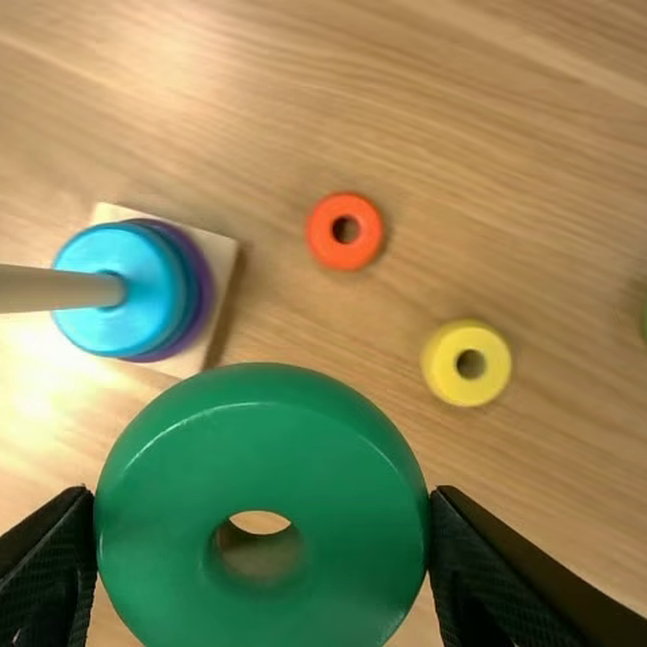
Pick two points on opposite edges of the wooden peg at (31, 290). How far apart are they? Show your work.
Physical size ≈ 1.3 cm
Edge pixels: (31, 267), (31, 312)
Size in pixels = 312 - 267 = 45 px
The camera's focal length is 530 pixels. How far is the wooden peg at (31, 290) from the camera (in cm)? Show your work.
Distance from the camera = focal length · physical size / size in pixels = 530 · 1.3 / 45 = 15.3 cm
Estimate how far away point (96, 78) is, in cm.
31.1
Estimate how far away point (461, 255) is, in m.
0.30
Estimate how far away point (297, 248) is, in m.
0.31
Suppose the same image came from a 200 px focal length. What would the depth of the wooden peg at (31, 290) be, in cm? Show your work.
Distance from the camera = focal length · physical size / size in pixels = 200 · 1.3 / 45 = 5.8 cm
